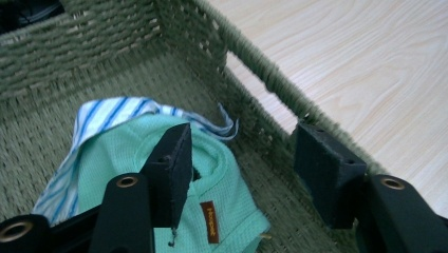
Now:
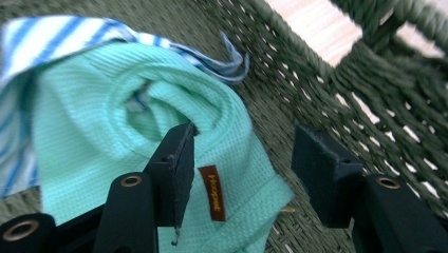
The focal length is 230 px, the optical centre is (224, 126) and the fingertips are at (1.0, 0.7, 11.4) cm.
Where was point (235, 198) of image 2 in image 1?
[226, 226]
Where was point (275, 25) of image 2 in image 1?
[253, 106]
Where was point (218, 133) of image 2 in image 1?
[215, 177]
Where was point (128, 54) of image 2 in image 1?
[155, 121]
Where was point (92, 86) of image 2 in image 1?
[129, 143]
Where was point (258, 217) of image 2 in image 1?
[242, 241]
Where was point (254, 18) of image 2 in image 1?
[240, 98]
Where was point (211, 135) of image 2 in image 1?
[210, 179]
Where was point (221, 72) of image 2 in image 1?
[218, 133]
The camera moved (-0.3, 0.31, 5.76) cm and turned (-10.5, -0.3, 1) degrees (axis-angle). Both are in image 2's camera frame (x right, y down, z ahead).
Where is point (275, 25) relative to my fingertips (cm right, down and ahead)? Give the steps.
Match in image 1: (253, 106)
Lens distortion: small
Corrected for the turn = (253, 106) rotated by (10.5, 0.3, -1) degrees = (254, 62)
Parallax in y = 62 - 25 = 37 px
Pixels from centre = 62 - 126 = -64 px
Depth = (focal length · move down - pixels from centre · move ahead) / parallax = (230 · 0.31 - (-64) · 5.76) / 37 = (71.3 - (-368.64)) / 37 = 439.94 / 37 = 11.9 cm
Right of the camera = (x - centre x) · depth / focal length = (275 - 224) · 11.9 / 230 = 2.6 cm
Down from the camera = (y - centre y) · depth / focal length = (25 - 126) · 11.9 / 230 = -5.2 cm
Offset = (right, down, depth) - fingertips = (2.6, -5.2, 11.9) - (1.0, 0.7, 11.4) = (1.6, -5.9, 0.5) cm
Between the fingers? no
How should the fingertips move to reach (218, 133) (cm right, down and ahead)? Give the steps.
Match in image 1: (215, 177)
Lens distortion: small
Corrected for the turn = (215, 177) rotated by (10.5, 0.3, -1) degrees = (217, 134)
Parallax in x = 217 - 218 = -1 px, too small to triangulate
Depth ≈ 13.9 cm
Right of the camera = (x - centre x) · depth / focal length = (218 - 224) · 13.9 / 230 = -0.4 cm
Down from the camera = (y - centre y) · depth / focal length = (133 - 126) · 13.9 / 230 = 0.4 cm
Offset = (right, down, depth) - fingertips = (-0.4, 0.4, 13.9) - (1.0, 0.7, 11.4) = (-1.4, -0.3, 2.5) cm
Between the fingers? no
